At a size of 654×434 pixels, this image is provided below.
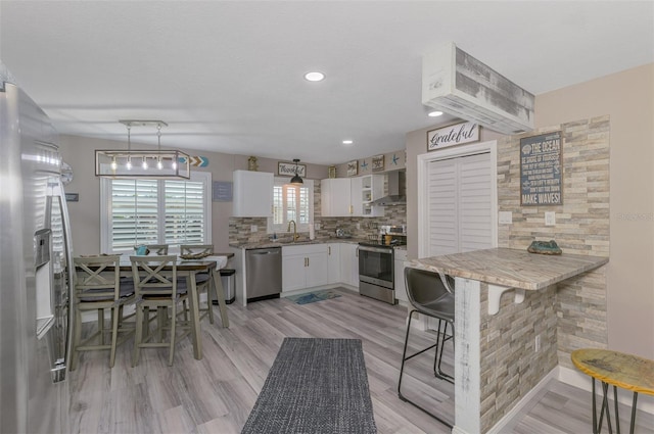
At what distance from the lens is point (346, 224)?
6.21m

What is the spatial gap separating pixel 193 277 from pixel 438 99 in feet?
8.63

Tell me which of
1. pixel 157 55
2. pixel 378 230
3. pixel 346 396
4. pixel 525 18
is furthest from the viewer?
pixel 378 230

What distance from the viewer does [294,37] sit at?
1.71 meters

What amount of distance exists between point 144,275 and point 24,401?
8.55ft

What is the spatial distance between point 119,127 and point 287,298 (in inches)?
129

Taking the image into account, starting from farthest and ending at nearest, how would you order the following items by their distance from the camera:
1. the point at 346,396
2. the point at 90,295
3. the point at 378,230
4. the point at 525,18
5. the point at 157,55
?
the point at 378,230
the point at 90,295
the point at 346,396
the point at 157,55
the point at 525,18

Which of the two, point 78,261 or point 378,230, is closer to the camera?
point 78,261

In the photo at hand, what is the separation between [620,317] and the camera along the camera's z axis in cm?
218

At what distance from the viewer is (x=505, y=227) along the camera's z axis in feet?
9.05

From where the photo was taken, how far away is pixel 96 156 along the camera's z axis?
3.19 metres

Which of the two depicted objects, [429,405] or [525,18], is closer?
[525,18]

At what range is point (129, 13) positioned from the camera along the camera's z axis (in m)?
1.51

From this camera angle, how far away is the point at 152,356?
9.59 feet

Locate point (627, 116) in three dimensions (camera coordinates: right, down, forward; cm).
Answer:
(213, -71, 211)

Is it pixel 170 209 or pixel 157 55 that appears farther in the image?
pixel 170 209

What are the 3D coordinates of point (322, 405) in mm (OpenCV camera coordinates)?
(-33, 1363, 2154)

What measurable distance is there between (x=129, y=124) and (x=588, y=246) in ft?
14.4

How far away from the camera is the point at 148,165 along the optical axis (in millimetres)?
3539

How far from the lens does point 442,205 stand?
3.47 metres

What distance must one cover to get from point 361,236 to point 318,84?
389 centimetres

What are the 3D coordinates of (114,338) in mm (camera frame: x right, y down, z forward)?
(-1918, 1100, 2701)

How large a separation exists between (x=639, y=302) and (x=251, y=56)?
3131 millimetres
